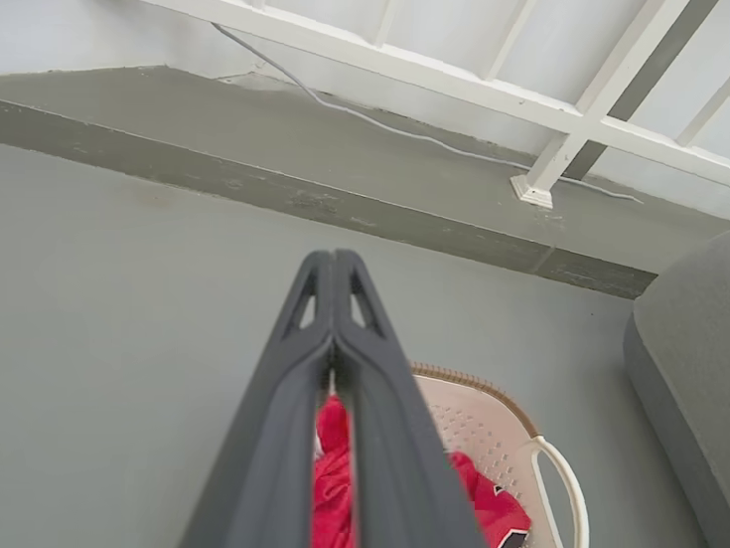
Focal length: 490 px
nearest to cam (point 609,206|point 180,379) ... Point 180,379.
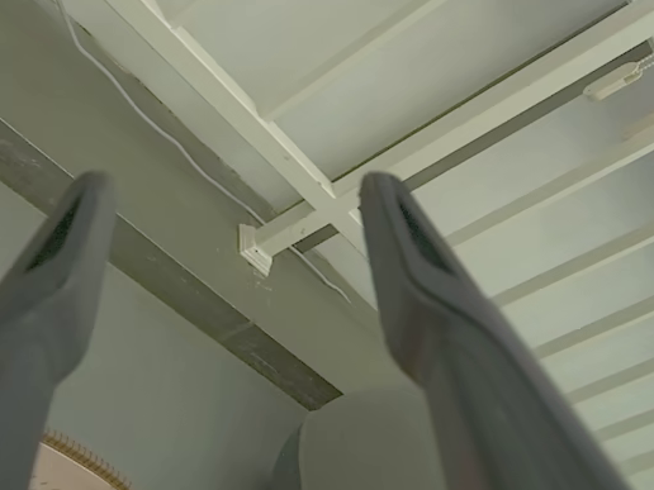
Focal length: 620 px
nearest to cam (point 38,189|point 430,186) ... Point 38,189.
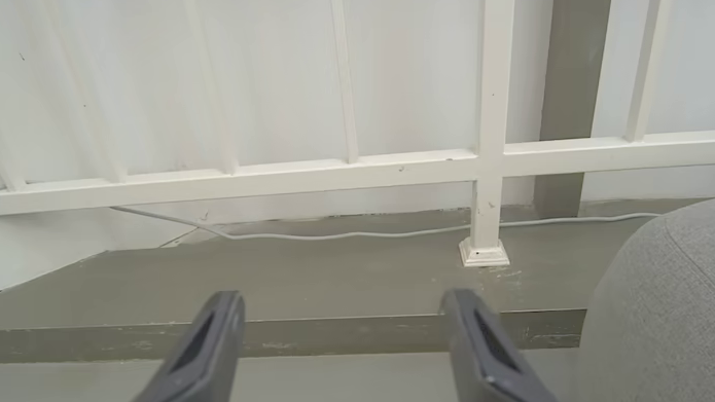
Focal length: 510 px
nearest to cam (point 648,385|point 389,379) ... Point 648,385.
